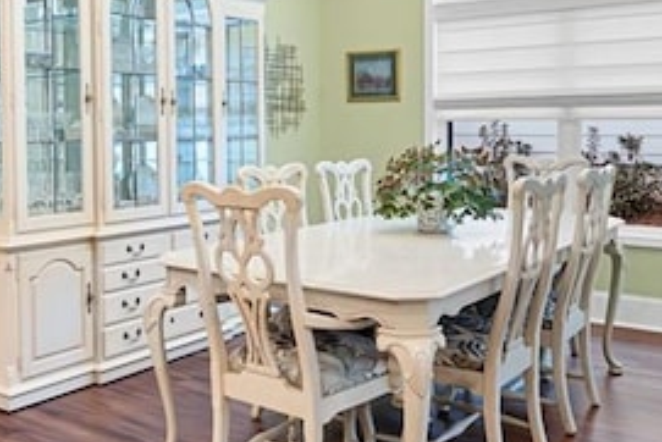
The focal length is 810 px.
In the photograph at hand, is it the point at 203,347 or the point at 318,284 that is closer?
the point at 318,284

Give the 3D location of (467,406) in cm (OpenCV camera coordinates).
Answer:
(51, 70, 327)

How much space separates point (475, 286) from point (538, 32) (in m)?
3.17

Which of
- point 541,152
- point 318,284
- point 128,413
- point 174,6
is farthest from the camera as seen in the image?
point 541,152

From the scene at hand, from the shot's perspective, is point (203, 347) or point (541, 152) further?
point (541, 152)

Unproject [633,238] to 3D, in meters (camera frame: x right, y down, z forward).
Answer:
(1.80, 0.08, 5.05)

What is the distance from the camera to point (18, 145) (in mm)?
3451

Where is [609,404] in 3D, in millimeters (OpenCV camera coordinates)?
(1186, 772, 3712)

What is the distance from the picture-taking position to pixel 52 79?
3.66 m

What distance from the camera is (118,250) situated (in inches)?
154

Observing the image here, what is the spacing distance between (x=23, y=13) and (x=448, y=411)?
2529mm

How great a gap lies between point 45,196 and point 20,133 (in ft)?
1.08

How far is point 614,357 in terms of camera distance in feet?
14.4

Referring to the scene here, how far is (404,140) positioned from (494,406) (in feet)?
10.6

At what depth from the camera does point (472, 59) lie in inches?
218

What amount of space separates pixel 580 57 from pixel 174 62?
102 inches

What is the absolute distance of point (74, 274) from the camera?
12.2 ft

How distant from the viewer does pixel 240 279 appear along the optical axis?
2479 millimetres

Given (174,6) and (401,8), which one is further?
(401,8)

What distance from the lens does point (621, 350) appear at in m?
4.55

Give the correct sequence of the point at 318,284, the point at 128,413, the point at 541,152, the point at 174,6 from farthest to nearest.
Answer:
the point at 541,152
the point at 174,6
the point at 128,413
the point at 318,284

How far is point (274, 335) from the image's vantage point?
275 centimetres

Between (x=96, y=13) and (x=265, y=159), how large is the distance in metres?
1.75
